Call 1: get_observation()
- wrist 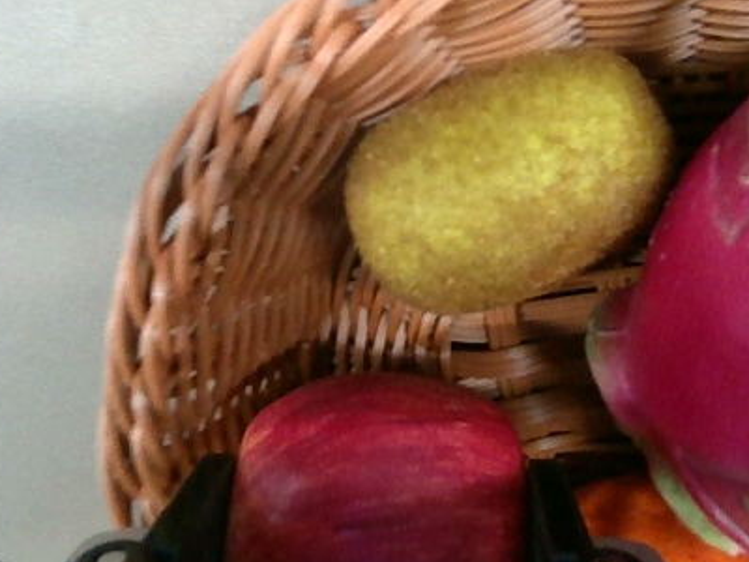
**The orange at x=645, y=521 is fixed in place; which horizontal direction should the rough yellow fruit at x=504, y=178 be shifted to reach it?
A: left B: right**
B: right

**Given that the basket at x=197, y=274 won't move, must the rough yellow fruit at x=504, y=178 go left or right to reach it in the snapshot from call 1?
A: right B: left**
B: left

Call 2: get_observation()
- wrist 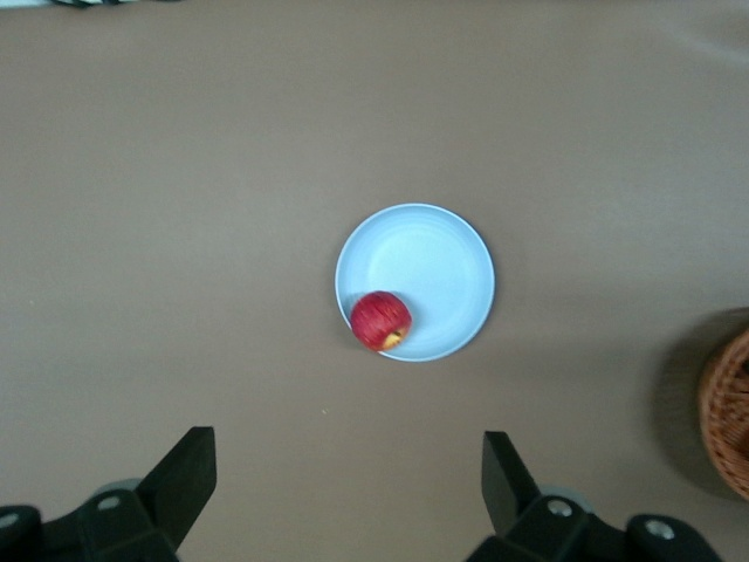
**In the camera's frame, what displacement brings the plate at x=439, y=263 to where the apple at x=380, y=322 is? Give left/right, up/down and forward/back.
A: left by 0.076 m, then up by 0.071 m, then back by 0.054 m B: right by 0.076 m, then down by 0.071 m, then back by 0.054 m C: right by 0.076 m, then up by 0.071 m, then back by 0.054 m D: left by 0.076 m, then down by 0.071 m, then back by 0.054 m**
D: left by 0.076 m, then down by 0.071 m, then back by 0.054 m

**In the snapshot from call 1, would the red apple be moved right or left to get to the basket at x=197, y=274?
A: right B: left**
B: left

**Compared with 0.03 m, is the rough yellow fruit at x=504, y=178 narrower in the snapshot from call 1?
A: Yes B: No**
B: No

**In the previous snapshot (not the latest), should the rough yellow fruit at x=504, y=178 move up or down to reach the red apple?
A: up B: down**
B: down

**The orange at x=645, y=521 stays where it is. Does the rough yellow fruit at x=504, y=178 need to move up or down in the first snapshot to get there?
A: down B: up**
A: down

